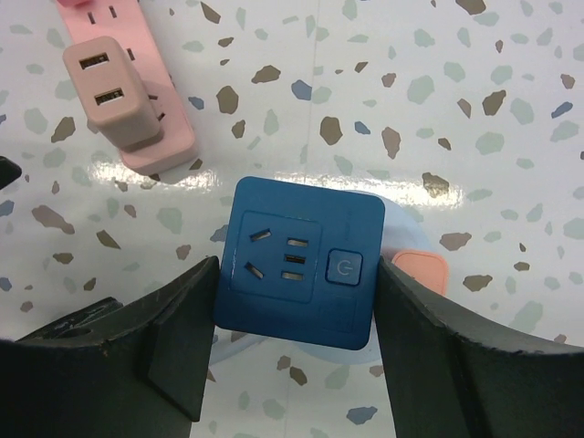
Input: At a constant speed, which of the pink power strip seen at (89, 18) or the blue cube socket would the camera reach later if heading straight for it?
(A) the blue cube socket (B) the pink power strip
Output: (B)
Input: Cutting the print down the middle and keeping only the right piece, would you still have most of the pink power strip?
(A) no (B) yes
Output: (A)
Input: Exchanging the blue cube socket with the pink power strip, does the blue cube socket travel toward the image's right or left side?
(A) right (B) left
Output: (B)
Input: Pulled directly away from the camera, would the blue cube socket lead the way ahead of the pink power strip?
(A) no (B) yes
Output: (A)
